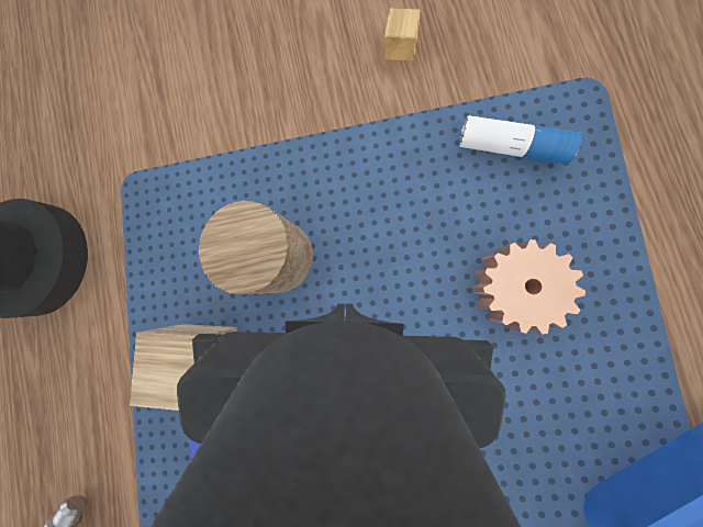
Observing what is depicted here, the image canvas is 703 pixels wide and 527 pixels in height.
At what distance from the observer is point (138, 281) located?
0.714ft

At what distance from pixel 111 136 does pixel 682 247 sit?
40.5 centimetres

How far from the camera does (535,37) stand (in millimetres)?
193

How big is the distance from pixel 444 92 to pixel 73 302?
31.8cm

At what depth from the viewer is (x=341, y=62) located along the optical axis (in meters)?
0.210

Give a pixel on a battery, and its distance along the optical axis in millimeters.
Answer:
(520,139), 171 millimeters

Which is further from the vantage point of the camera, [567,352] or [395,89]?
[395,89]

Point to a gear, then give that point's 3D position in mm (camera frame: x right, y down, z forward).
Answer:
[543,287], at (104, 13, 157)

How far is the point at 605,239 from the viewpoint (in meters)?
0.176

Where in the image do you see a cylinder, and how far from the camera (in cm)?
(254, 250), 15.3 cm

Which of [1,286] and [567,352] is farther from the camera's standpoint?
[1,286]

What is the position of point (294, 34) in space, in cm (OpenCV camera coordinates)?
(-4.3, -17.3, 21.7)

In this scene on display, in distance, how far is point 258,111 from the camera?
21.6cm

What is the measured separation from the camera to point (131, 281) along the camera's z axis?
21.8 centimetres

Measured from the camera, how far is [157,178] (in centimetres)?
22.3

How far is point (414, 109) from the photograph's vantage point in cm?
20.0

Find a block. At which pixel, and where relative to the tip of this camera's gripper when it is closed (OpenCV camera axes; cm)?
(164, 362), offset (-10.3, 2.9, 0.3)

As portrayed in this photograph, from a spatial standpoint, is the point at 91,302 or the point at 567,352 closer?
the point at 567,352

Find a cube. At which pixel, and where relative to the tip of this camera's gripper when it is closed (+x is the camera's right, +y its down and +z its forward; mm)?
[401,34], offset (36, -174, 24)

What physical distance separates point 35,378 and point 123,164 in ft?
0.589

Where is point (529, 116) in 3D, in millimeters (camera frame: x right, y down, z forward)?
(117, -96, 188)

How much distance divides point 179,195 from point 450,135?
0.664ft
